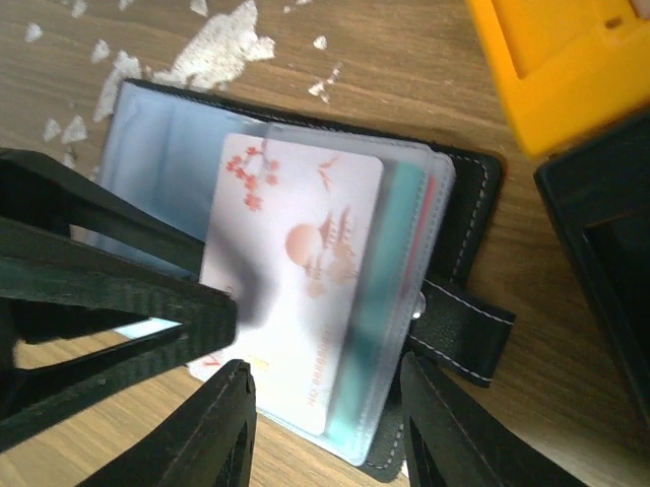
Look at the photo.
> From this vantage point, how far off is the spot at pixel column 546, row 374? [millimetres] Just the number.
110
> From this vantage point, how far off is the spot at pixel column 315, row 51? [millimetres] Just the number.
137
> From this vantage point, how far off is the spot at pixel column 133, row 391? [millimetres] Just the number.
172
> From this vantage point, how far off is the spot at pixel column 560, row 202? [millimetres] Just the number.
79
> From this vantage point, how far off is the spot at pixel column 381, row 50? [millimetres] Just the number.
128
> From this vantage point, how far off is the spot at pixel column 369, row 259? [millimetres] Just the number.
112
